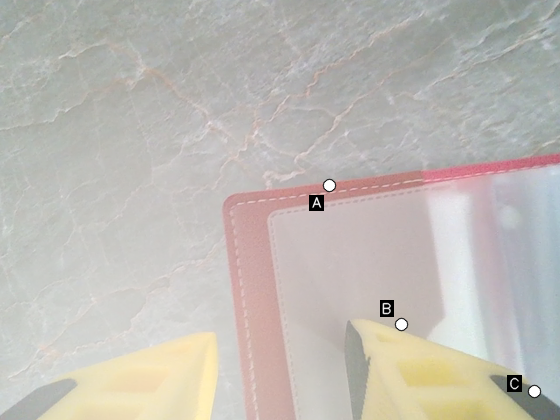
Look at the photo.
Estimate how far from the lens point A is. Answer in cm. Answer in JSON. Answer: {"answer_cm": 10.9}
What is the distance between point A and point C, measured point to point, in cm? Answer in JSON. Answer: {"answer_cm": 6.9}
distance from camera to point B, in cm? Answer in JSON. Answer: {"answer_cm": 10.3}
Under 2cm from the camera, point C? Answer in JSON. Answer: {"answer": false}
